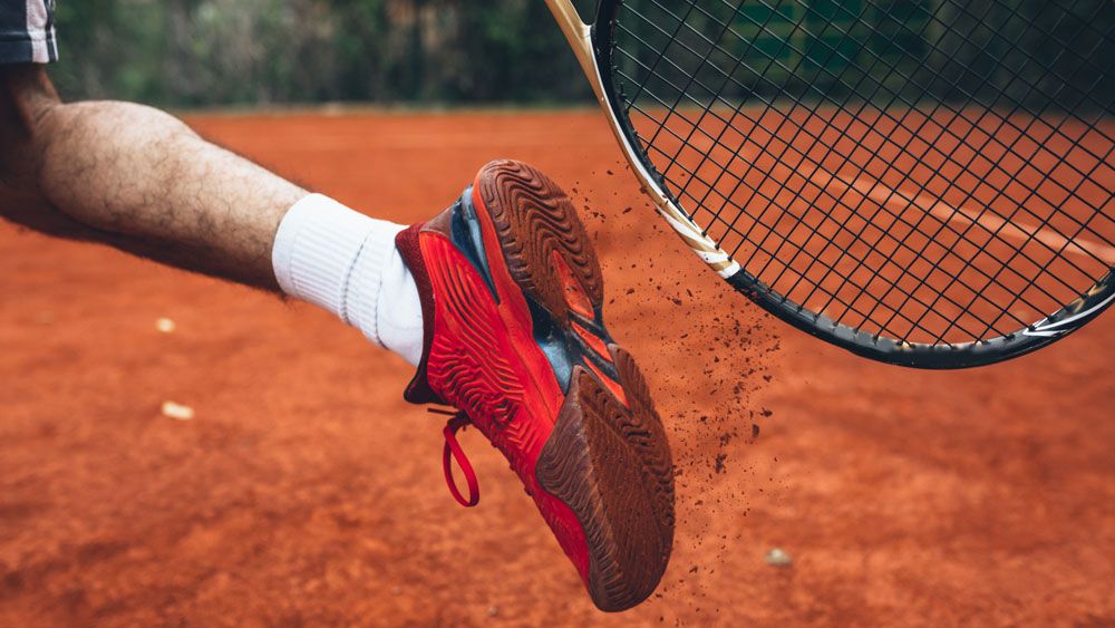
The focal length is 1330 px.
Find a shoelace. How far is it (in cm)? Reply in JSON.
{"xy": [459, 456], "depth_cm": 87.1}
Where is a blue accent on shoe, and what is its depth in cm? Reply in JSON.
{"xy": [471, 238], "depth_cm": 83.7}
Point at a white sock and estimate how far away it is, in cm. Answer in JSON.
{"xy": [349, 272], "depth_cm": 87.4}
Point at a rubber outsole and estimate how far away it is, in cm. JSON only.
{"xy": [590, 415], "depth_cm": 80.6}
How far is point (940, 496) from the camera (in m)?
1.038
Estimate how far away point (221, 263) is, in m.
0.895
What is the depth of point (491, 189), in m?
0.826
